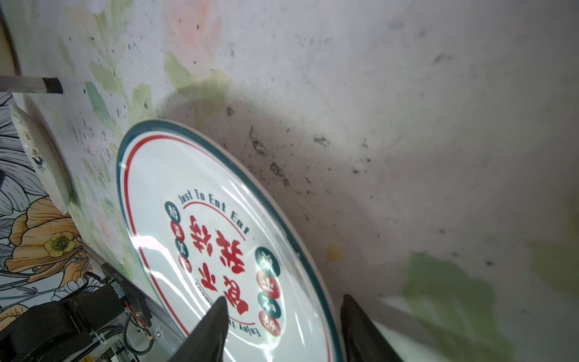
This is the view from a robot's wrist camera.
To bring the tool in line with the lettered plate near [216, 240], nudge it left.
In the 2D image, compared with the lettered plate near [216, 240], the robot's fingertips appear lower.
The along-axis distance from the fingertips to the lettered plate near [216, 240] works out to 0.048 m.
